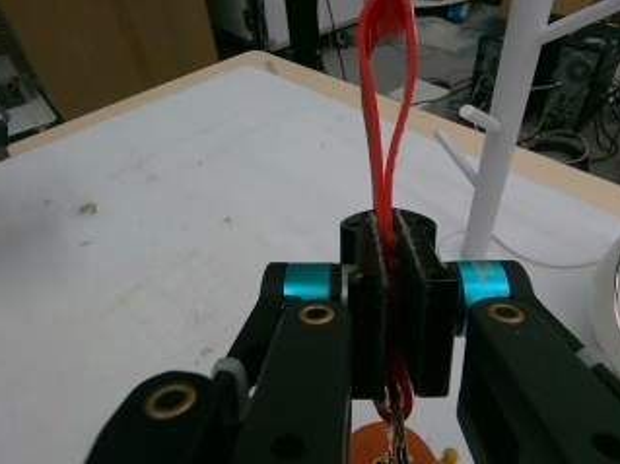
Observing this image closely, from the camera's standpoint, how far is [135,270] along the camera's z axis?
383 millimetres

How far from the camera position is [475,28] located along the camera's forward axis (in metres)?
2.34

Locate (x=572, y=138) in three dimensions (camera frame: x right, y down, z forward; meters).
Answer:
(0.944, -0.336, 1.449)

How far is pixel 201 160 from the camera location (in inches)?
19.78

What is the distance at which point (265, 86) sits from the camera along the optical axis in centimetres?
63.2

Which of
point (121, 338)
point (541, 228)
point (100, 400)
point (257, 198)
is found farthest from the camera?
point (257, 198)

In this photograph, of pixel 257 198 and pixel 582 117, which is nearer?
pixel 257 198

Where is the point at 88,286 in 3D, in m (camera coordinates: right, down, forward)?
(-0.189, 0.047, 0.375)

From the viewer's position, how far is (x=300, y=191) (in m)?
0.44

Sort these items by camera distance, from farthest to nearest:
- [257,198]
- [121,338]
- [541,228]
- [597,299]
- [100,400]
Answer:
[257,198] > [541,228] > [121,338] > [100,400] > [597,299]

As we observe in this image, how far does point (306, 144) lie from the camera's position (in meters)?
0.51

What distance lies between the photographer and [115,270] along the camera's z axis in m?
0.39

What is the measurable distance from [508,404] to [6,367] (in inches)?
14.77

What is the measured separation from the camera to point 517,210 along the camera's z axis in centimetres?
38.5

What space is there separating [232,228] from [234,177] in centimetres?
8.2

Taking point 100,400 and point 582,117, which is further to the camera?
point 582,117

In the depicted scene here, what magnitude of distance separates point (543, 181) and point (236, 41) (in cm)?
210.1

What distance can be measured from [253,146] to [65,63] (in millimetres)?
1690

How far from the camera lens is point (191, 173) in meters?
0.48

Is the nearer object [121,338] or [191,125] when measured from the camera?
[121,338]

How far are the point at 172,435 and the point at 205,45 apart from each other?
2176 mm

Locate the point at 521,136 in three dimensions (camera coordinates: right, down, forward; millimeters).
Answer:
(803, -361, 1542)

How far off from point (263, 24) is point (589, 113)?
1.25 m
